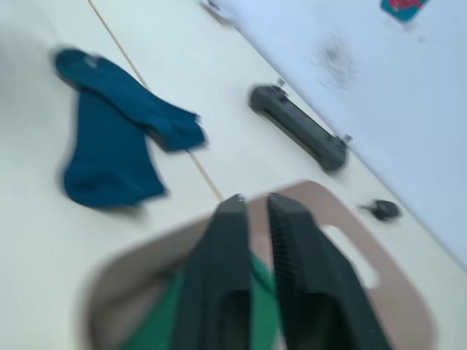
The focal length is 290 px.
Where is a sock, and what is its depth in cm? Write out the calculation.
Pixel: (176, 127)
Opposite edges: (58, 55), (200, 144)
Apparent size = √((200 − 58)² + (144 − 55)²) = 168 px
True size ≈ 22.6 cm
Depth = focal length × true size ÷ apparent size = 290 × 22.6 ÷ 168 = 39.0 cm
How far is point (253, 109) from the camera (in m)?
0.560
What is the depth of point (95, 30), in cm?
47.3
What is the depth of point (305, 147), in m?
0.550
